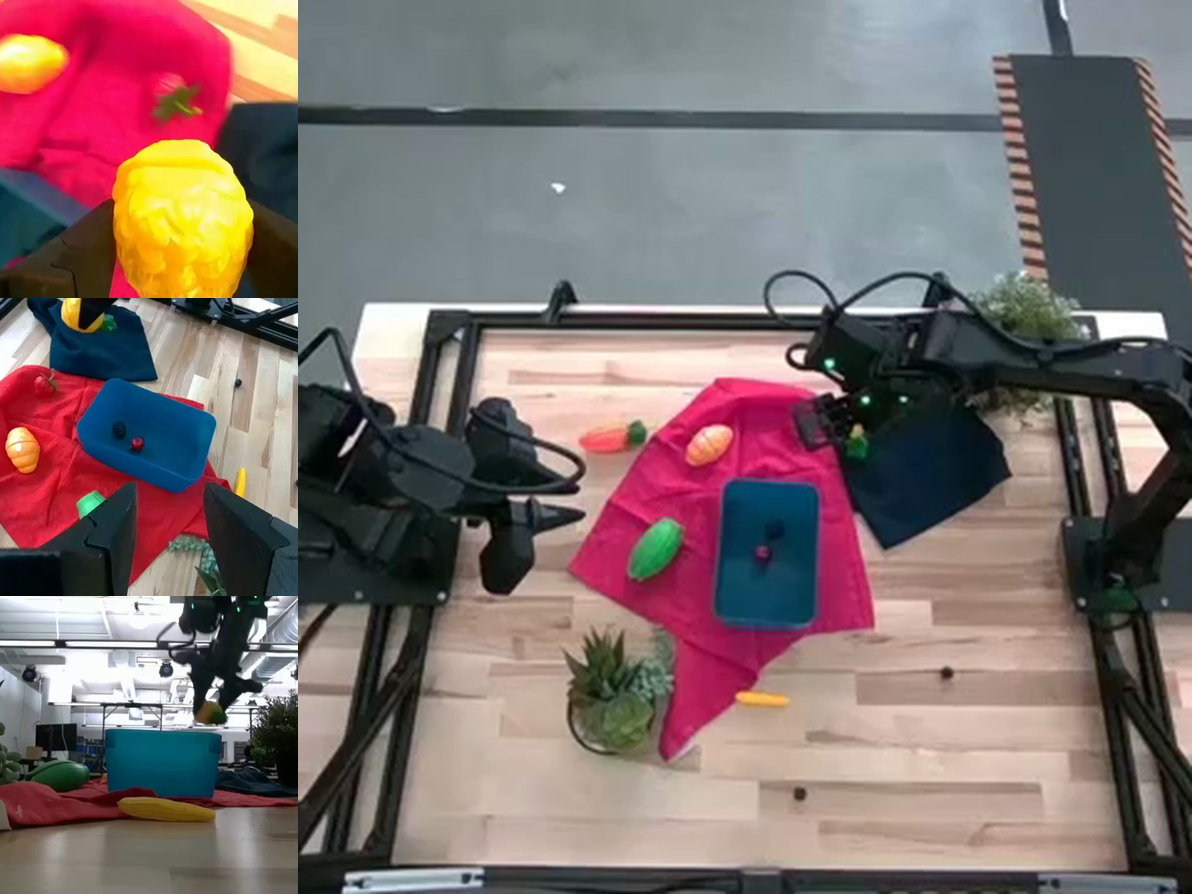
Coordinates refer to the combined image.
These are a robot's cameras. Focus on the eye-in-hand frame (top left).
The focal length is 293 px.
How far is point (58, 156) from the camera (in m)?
0.25
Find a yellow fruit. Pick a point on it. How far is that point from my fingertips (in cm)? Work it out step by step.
Where the fingertips would meet: pixel (182, 212), depth ≈ 10.9 cm
Yellow fruit: pixel (182, 221), depth ≈ 7.9 cm
Forward = object depth - fingertip depth = 7.9 - 10.9 = -3.0 cm
Right of the fingertips ≈ -0.3 cm
Down from the fingertips ≈ -0.3 cm
Total distance = sqrt(forward^2 + right^2 + down^2) = sqrt((-3.0)^2 + (-0.3)^2 + (-0.3)^2) = 3.0 cm
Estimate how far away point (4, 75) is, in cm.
23.4
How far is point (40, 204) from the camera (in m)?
0.20
